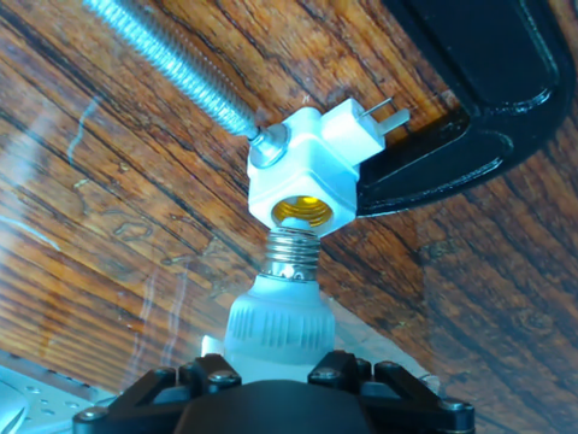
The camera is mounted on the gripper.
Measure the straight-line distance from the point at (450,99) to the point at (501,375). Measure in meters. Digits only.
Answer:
0.32
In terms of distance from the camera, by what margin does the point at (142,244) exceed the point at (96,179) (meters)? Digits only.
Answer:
0.05
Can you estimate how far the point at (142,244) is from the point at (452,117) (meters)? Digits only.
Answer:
0.21
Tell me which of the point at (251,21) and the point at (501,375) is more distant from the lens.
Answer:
point at (501,375)
